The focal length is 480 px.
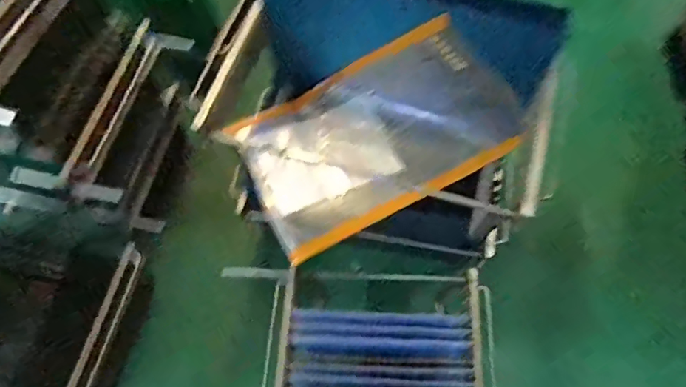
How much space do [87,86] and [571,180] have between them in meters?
1.01

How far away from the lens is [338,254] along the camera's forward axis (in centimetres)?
115.9

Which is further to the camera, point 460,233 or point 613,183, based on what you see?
point 460,233

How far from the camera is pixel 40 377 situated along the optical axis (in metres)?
1.10

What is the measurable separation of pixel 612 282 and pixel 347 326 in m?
0.58

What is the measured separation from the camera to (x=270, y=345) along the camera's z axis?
1.07 metres

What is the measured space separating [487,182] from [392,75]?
0.34 meters

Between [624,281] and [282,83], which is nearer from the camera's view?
[624,281]

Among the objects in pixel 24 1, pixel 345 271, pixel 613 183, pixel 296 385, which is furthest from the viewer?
pixel 345 271

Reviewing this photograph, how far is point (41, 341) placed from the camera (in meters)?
1.10

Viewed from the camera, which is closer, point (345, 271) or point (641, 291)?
point (641, 291)

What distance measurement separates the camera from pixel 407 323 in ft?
3.48

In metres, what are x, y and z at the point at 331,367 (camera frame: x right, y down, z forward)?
(-0.025, 0.386, 1.059)

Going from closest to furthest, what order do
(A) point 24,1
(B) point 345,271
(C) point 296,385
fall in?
(A) point 24,1
(C) point 296,385
(B) point 345,271

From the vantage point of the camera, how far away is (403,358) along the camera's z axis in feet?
3.46

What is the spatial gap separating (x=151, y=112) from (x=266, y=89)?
11.37 inches

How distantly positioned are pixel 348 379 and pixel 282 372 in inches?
5.81

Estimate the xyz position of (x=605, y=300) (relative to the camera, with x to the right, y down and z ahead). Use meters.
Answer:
(0.579, 0.237, 1.044)

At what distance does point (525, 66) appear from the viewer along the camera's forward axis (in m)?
0.92

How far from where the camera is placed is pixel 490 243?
1.17 metres

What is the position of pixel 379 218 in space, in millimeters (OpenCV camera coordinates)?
(87, 60, 1132)

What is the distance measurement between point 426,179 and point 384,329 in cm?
35.5

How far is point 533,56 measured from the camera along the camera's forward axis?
896 millimetres
